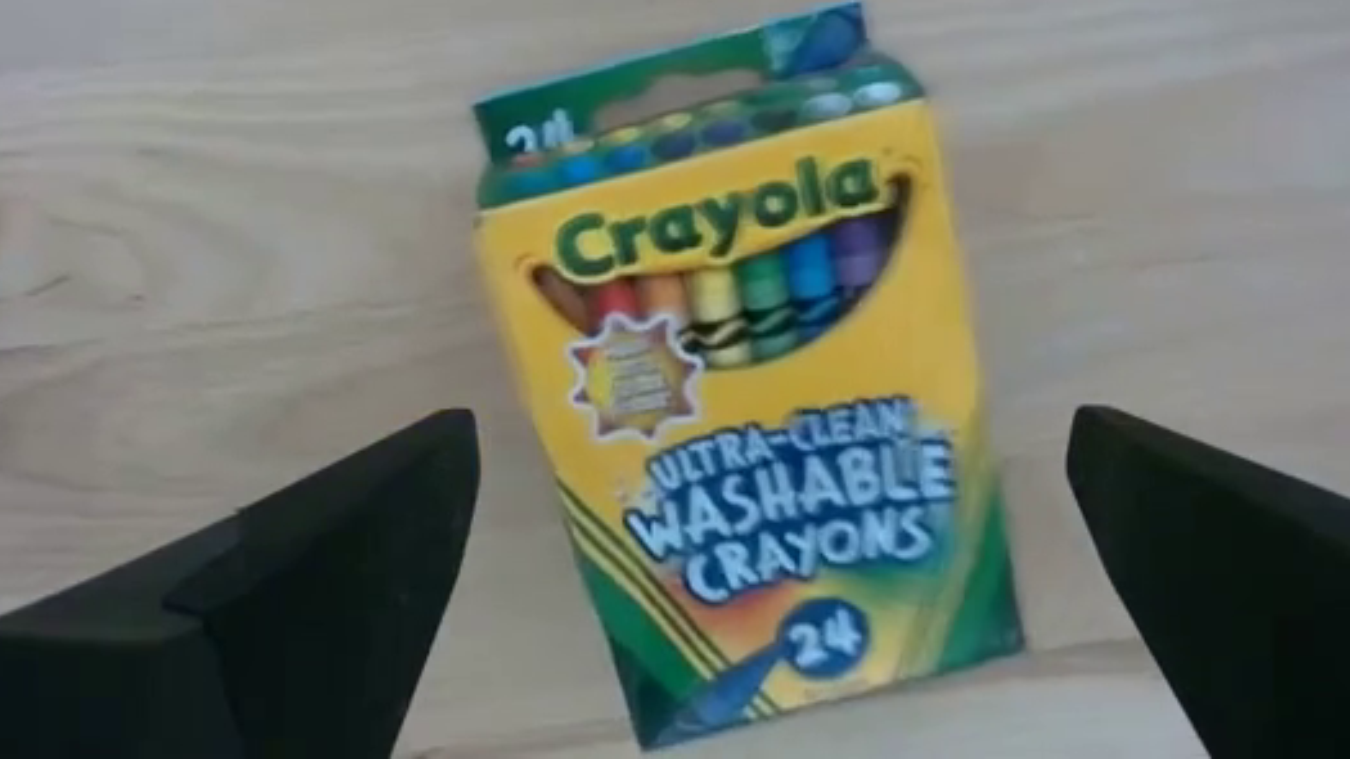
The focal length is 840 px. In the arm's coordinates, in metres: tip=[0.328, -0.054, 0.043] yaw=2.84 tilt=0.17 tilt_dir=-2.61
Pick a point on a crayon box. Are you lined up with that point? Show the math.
Crayon box: at (736, 358)
Where the gripper would land: (747, 383)
Gap right in the image: about -0.002 m
Gap up in the image: about 0.004 m
Image right, in the arm's axes = (cos(yaw), sin(yaw)) = (cos(2.84), sin(2.84)) = (-0.955, 0.297)
Image up, in the arm's axes = (-sin(yaw), cos(yaw)) = (-0.297, -0.955)
Move = gap right * image right + gap up * image up = -0.002 * (-0.955, 0.297) + 0.004 * (-0.297, -0.955) = (0.001, -0.004) m
New position = tip + move = (0.328, -0.054) + (0.001, -0.004) = (0.329, -0.058) m
Distance to move = sqrt(0.001^2 + (-0.004)^2) = 0.004 m
Lined up (within 0.02 m)? 0.004 < 0.02, so yes
